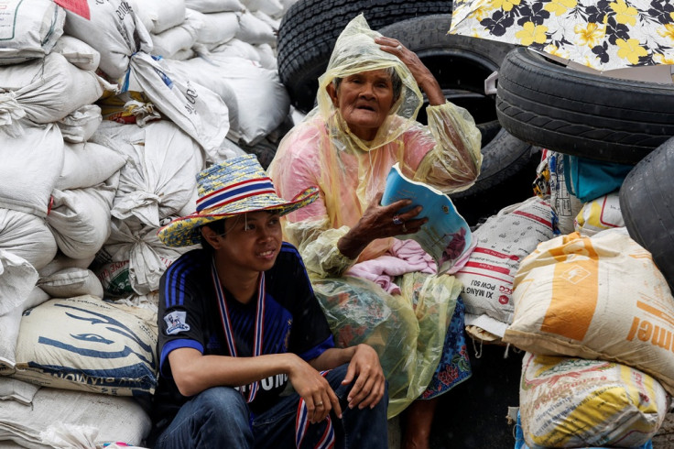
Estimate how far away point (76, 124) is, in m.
3.463
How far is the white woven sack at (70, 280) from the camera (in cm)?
333.6
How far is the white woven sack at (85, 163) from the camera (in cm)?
345.9
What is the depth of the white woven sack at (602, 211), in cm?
330.5
